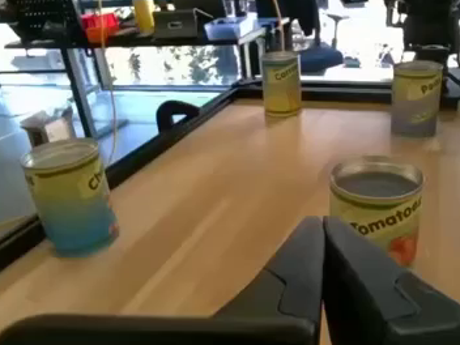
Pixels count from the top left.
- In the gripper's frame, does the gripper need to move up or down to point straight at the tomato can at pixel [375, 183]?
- In the gripper's own frame, the vertical direction toward the tomato can at pixel [375, 183] is down.
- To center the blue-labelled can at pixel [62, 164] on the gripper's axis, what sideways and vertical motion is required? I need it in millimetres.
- The gripper should go 203 mm to the left and 72 mm down.
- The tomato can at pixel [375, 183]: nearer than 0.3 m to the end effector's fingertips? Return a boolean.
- true
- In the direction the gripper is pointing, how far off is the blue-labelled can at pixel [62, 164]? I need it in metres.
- About 0.251 m along the axis.
